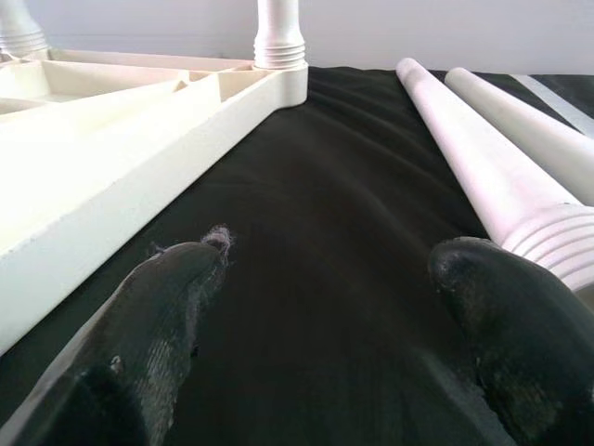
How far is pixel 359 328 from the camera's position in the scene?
6.15 inches

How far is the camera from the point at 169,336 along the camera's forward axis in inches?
2.62

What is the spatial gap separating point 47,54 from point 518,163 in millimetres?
538

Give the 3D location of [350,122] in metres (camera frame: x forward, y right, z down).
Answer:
(0.355, 0.049, -0.089)

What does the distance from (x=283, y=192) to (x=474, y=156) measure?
0.117m

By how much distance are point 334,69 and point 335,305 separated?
1.270 feet

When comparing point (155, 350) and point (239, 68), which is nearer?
point (155, 350)

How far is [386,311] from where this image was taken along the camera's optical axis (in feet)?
0.534

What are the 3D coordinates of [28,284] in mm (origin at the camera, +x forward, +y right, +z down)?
(149, -107, 27)

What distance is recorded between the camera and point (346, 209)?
0.752 ft

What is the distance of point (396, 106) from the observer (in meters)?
0.379

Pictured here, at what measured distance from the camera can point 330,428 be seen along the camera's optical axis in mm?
124

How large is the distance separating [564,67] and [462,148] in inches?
12.53

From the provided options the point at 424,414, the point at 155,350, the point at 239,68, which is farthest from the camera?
the point at 239,68

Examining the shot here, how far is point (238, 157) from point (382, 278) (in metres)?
0.158

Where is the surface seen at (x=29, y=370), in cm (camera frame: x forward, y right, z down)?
(14.0, -10.0, 5.7)

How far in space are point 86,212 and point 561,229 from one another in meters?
0.195

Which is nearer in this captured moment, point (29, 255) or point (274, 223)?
point (29, 255)

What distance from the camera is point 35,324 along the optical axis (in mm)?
156

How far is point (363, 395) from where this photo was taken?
0.436ft

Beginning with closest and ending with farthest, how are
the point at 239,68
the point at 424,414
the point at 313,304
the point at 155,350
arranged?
the point at 155,350 < the point at 424,414 < the point at 313,304 < the point at 239,68

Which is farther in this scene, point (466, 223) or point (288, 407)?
point (466, 223)

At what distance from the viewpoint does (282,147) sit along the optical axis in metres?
0.309
